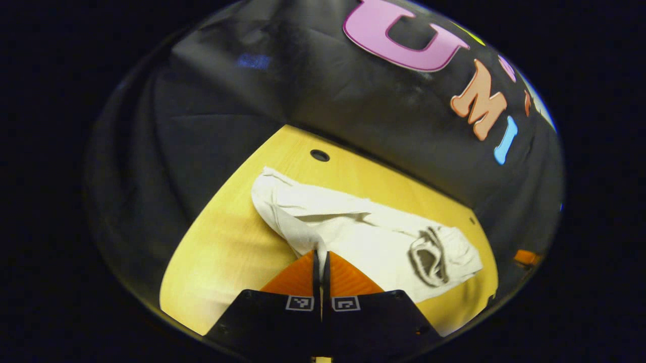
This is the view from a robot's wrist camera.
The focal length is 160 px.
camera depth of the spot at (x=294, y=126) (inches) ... 18.8
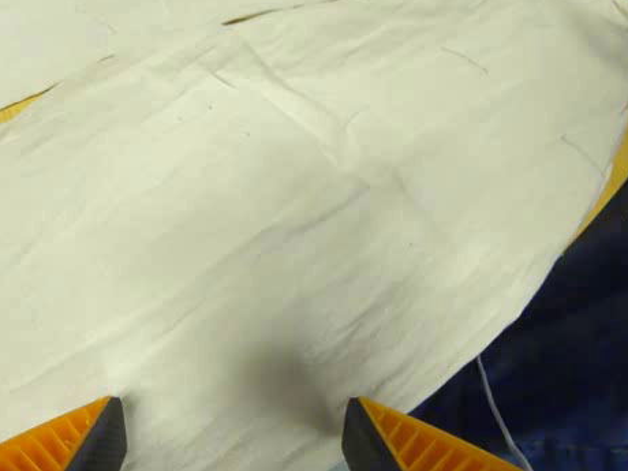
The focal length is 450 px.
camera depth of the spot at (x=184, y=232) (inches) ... 7.3
